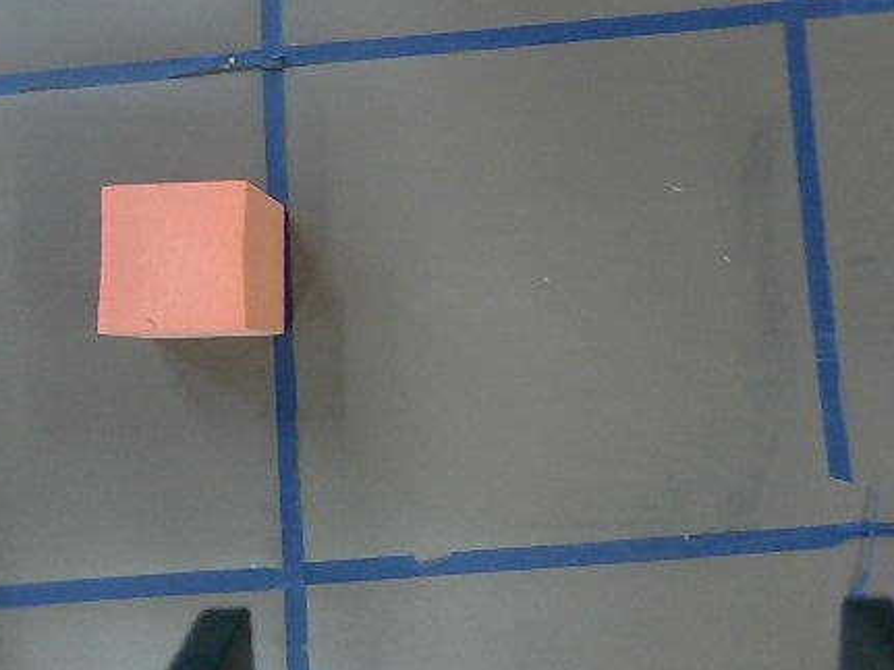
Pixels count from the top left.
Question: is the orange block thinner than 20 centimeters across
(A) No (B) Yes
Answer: B

